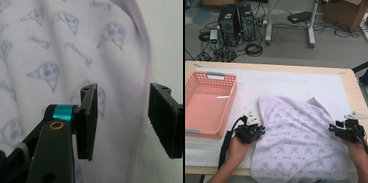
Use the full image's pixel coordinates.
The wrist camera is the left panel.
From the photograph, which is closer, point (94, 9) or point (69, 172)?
point (69, 172)

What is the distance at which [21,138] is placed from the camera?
0.401 ft

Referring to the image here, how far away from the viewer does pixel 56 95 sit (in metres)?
0.135

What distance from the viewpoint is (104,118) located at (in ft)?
0.395

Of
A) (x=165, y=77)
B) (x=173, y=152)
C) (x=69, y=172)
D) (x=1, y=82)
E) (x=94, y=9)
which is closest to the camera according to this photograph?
(x=69, y=172)

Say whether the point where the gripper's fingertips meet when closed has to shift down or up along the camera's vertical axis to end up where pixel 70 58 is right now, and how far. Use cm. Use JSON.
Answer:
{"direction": "up", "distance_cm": 3.6}

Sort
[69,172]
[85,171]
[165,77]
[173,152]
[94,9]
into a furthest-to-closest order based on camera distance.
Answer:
1. [94,9]
2. [165,77]
3. [85,171]
4. [173,152]
5. [69,172]

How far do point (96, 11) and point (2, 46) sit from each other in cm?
10.2

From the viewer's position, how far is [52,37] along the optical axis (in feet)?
0.551

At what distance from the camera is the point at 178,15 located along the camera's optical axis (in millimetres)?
160

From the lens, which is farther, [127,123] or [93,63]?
[93,63]

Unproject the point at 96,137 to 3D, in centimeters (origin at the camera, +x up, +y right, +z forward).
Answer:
(-3.2, 0.4, 11.5)

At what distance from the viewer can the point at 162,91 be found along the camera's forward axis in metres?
0.082

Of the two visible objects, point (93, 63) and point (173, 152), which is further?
point (93, 63)

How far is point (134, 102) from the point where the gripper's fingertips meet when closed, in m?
0.018

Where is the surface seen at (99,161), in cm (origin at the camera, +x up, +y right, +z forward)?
(-4.5, 0.5, 10.7)

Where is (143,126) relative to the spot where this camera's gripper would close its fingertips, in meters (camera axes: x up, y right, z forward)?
(-0.018, 0.017, 0.002)

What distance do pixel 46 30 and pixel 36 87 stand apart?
0.222ft

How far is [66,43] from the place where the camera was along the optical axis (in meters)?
0.162

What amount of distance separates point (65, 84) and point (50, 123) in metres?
0.072

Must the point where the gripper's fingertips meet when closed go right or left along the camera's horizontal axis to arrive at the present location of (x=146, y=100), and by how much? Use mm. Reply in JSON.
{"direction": "right", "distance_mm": 23}

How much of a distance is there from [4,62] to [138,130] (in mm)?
134

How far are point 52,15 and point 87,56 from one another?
0.237 feet

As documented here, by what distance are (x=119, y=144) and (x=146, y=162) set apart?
0.80 inches

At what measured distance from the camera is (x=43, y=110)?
0.429 ft

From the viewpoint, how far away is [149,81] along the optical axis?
12.9 cm

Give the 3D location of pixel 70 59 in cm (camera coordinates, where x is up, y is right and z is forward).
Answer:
(2.9, -1.8, 15.1)
